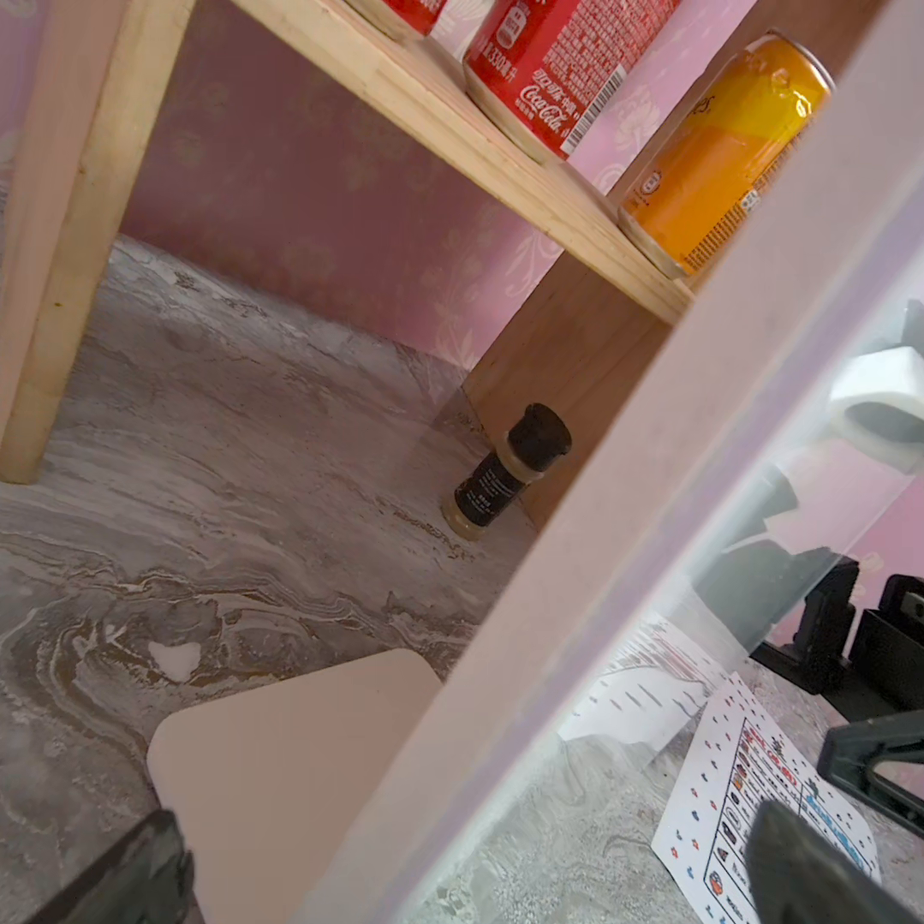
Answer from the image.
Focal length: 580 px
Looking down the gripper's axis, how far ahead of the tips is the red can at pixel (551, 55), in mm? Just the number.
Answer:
233
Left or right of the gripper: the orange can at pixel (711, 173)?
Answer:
right
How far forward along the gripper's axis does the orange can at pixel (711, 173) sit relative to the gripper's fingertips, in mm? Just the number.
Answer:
304
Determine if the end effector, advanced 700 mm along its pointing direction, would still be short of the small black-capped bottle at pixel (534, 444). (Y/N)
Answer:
N.
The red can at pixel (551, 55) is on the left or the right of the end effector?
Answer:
right
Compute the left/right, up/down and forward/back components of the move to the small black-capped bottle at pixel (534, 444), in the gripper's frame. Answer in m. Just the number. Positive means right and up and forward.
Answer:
[0.046, -0.056, 0.309]
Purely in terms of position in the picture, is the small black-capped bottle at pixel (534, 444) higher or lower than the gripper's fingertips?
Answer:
Higher.
